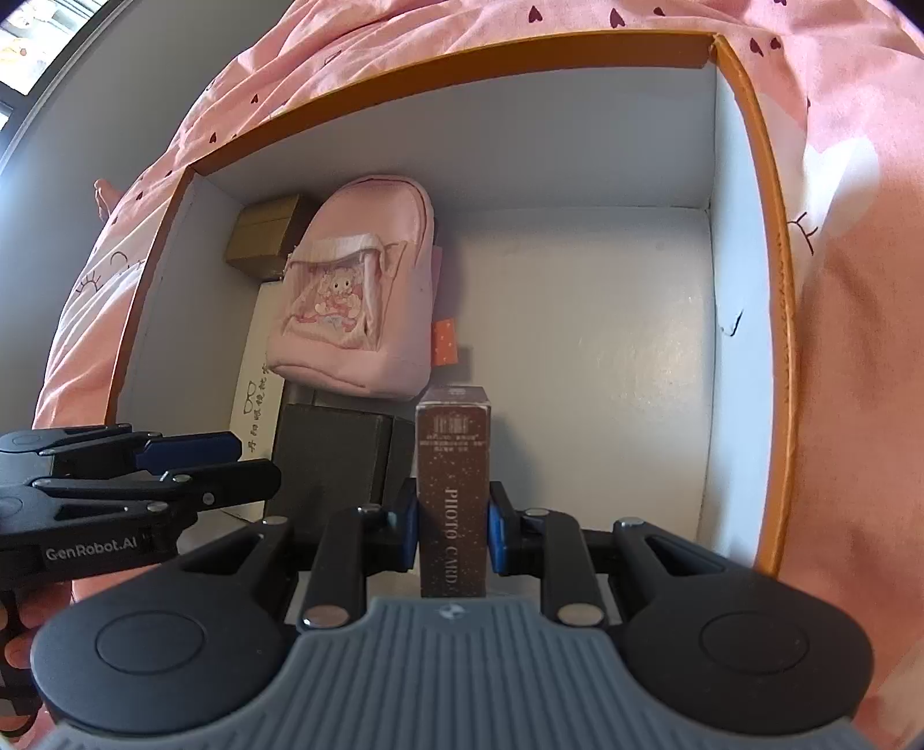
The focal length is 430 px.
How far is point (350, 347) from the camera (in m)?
0.199
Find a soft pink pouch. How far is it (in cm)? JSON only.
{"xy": [351, 326], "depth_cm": 19.9}
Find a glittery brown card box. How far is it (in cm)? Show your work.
Position in the image: (454, 415)
Edges: (417, 491), (488, 491)
Size in pixels = 488 - 417 = 71 px
Real size ~ 2.0 cm
Depth = focal length * real size / size in pixels = 430 * 2.0 / 71 = 12.1 cm
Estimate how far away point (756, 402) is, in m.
0.101
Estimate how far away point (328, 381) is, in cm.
20.1
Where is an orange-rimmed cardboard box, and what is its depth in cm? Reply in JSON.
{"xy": [598, 175], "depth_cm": 18.8}
